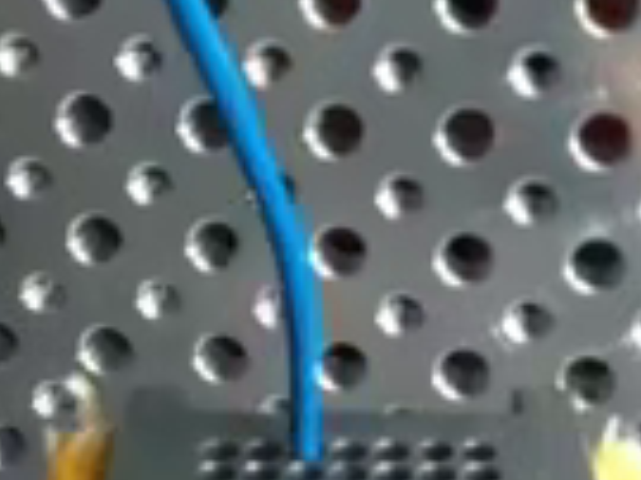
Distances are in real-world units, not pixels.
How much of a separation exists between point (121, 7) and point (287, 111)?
3.0 centimetres

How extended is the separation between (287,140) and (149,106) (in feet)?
0.073

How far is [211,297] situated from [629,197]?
69 mm

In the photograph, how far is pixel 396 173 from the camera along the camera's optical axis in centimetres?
21.9

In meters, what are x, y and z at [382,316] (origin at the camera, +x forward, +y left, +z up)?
(0.229, -0.010, -0.012)

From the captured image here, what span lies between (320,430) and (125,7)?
118 millimetres

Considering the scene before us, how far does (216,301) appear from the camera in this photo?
9.17 inches

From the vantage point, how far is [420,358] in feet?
0.755

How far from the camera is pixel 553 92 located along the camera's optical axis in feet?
0.692

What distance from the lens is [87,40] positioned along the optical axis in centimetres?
22.0

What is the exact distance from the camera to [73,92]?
0.224 meters

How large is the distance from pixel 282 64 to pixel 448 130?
27mm

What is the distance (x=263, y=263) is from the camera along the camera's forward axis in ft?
0.750

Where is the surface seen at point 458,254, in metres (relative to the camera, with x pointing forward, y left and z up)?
(0.228, -0.022, -0.002)

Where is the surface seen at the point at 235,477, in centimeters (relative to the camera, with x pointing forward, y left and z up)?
(11.2, 0.7, -1.9)

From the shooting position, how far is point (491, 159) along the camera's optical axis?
216 mm

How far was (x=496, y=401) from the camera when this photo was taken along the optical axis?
9.05 inches
